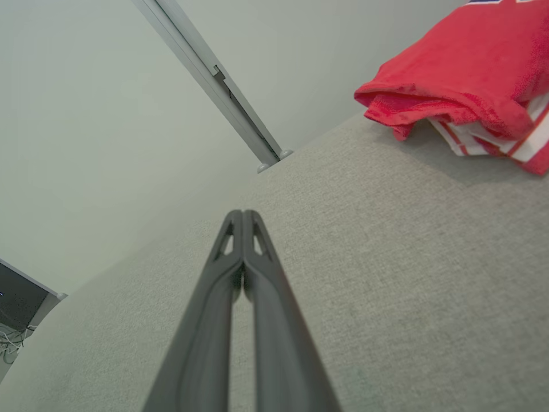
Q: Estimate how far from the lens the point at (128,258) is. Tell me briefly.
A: Approximately 51 centimetres.
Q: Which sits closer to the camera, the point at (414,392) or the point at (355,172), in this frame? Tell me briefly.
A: It looks like the point at (414,392) is nearer.
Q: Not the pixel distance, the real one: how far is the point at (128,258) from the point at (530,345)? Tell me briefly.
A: Just about 54 centimetres.
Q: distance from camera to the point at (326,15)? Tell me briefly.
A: Around 56 centimetres.
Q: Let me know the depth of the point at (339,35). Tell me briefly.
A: Estimated at 58 centimetres.
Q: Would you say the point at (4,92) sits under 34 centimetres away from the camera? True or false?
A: false
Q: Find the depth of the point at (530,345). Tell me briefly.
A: The point at (530,345) sits about 14 centimetres away.
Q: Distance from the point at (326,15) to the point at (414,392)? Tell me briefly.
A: Close to 63 centimetres.
